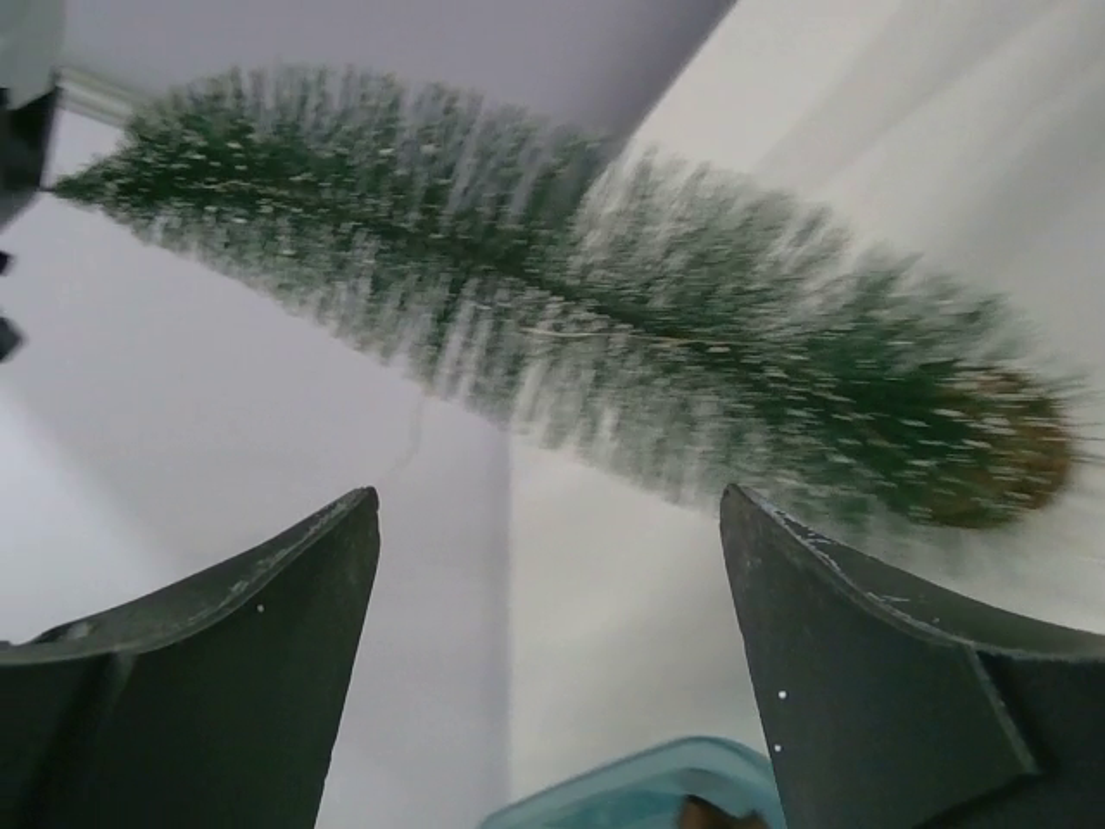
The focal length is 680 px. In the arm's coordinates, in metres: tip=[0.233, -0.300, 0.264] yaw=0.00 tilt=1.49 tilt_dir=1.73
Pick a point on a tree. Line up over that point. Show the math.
Tree: at (570, 330)
Going straight down, the gripper lands: right of the picture
Offset right in the picture ≈ -0.045 m
Offset up in the picture ≈ 0.088 m
Picture right, in the arm's axes = (cos(yaw), sin(yaw)) = (cos(0.00), sin(0.00)) = (1.000, 0.000)
Picture up, in the arm's axes = (-sin(yaw), cos(yaw)) = (0.000, 1.000)
Move = offset right × picture right + offset up × picture up = -0.045 × (1.000, 0.000) + 0.088 × (0.000, 1.000) = (-0.045, 0.088) m
New position = tip + move = (0.233, -0.300) + (-0.045, 0.088) = (0.188, -0.212) m
Length of the move = √((-0.045)² + 0.088²) = 0.099 m
Lined up already (within 0.02 m)? 0.099 ≥ 0.02, so no
